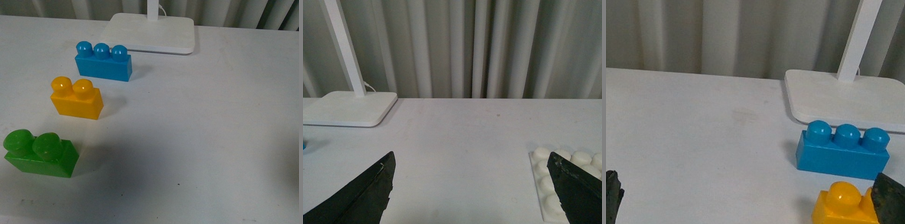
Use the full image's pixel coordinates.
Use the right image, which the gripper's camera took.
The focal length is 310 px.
Operator question: is the yellow block located at (845, 217) on the right of the gripper? (Y/N) Y
Still short of the yellow block located at (845, 217) after the jaws advance 5 cm straight ahead? (Y/N) Y
Tool frame: the yellow block located at (845, 217)'s up/down offset from the tool axis? 13.2 cm down
